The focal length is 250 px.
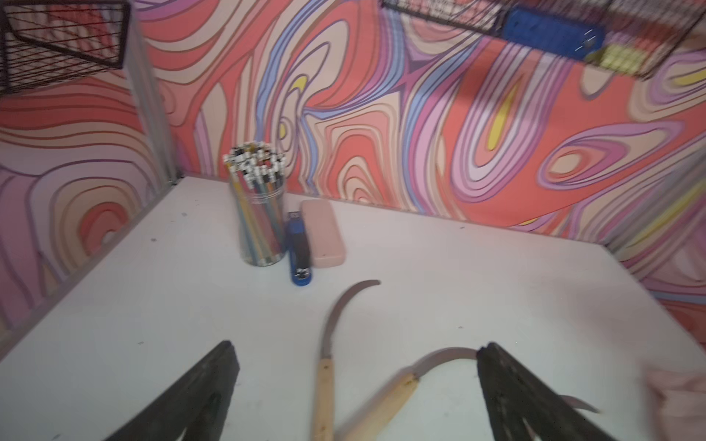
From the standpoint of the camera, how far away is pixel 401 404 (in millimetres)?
313

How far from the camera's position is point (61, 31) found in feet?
1.190

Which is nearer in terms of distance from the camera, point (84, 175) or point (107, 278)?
point (107, 278)

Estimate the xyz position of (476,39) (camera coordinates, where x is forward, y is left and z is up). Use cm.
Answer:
(46.1, -22.8, 31.0)

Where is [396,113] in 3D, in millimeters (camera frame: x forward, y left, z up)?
(539, -91, 210)

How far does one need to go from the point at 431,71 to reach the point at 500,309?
0.455 metres

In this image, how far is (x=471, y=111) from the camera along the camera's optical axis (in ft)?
1.748

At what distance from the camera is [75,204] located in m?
0.417

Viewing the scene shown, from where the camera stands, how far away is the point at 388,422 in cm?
30.0

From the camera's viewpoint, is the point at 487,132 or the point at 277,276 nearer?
the point at 277,276

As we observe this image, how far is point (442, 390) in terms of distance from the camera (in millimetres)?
347

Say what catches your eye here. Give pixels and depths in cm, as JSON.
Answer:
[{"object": "table", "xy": [153, 306], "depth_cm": 36.2}]

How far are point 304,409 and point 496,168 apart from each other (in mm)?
606

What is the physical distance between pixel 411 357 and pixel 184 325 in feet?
1.091

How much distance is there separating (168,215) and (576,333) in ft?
2.647

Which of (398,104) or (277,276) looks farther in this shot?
(398,104)

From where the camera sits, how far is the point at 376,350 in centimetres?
37.2

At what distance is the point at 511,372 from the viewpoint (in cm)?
7.8
